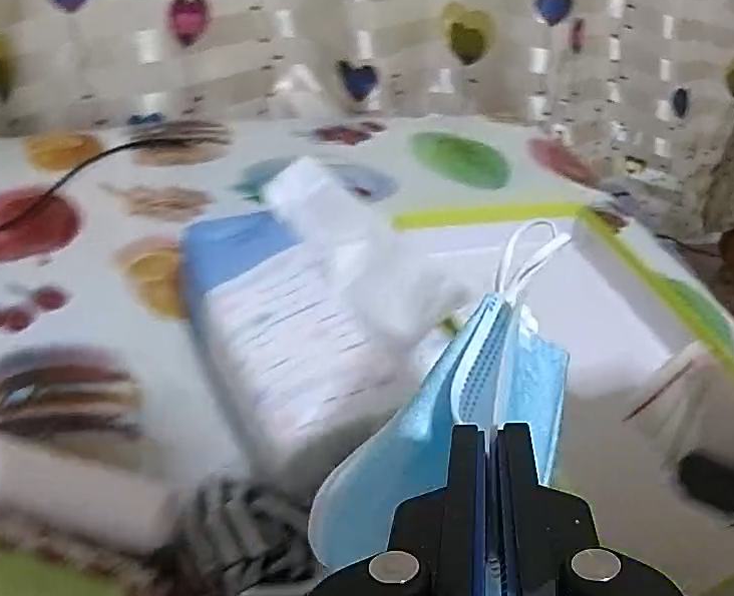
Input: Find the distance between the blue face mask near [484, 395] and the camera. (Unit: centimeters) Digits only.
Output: 14.8
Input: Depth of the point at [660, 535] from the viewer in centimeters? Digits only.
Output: 24.5
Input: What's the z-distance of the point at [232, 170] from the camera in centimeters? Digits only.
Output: 47.6
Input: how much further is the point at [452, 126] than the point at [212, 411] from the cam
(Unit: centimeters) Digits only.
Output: 29.0
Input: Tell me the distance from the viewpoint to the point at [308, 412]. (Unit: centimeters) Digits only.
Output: 22.6
